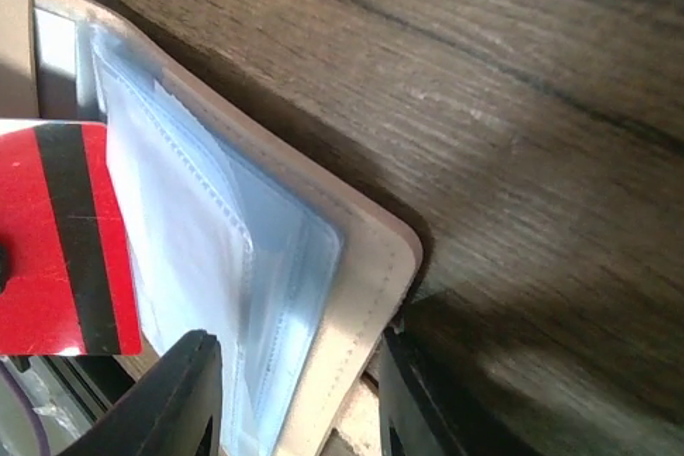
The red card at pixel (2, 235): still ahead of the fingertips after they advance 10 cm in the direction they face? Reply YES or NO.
NO

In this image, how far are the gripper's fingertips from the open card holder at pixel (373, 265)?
~2.3 cm

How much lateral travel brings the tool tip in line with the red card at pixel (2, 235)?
Left 7.9 cm

